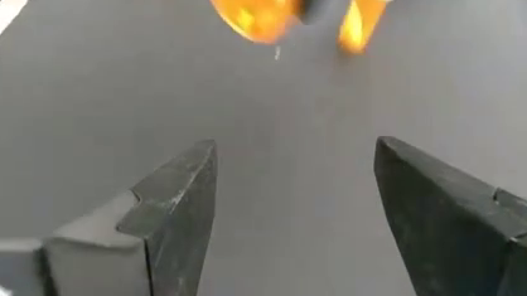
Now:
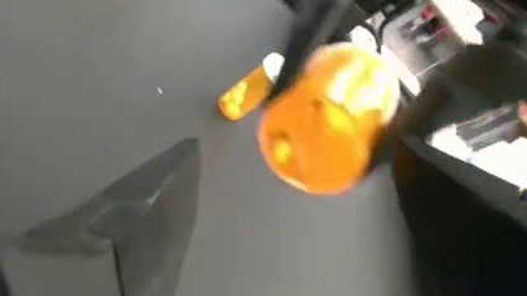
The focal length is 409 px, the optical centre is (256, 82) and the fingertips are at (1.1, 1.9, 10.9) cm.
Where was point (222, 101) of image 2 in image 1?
[340, 40]
